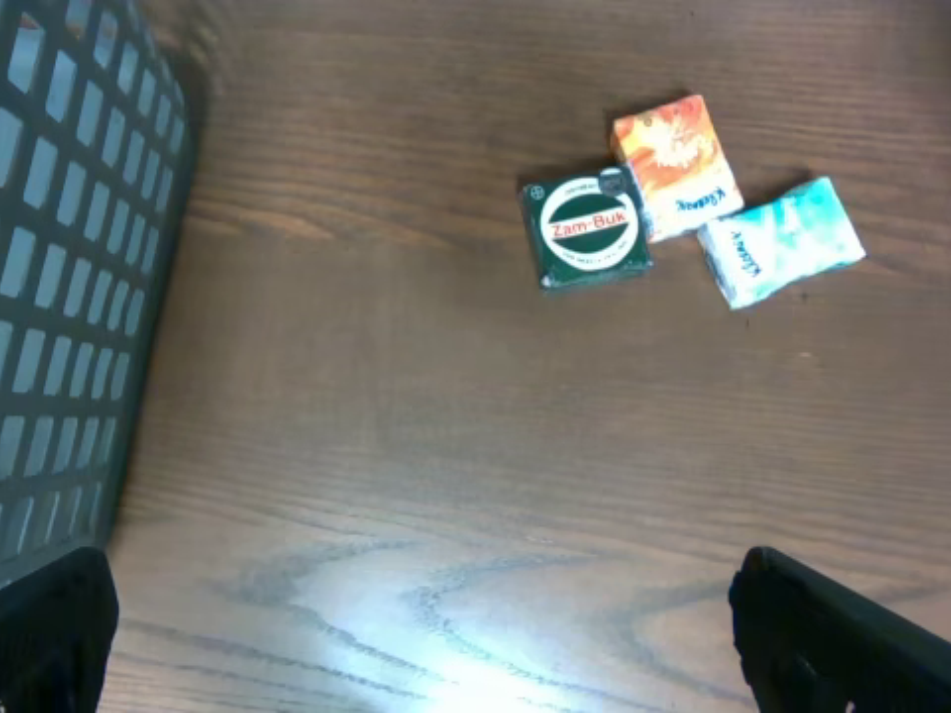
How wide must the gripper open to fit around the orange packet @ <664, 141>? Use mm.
50 mm
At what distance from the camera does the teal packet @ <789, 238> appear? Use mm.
354 mm
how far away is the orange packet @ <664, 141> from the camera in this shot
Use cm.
37.1 cm
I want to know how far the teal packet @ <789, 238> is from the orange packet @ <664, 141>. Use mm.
88 mm
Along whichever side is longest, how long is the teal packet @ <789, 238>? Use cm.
7.7 cm
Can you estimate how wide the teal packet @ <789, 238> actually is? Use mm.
44 mm
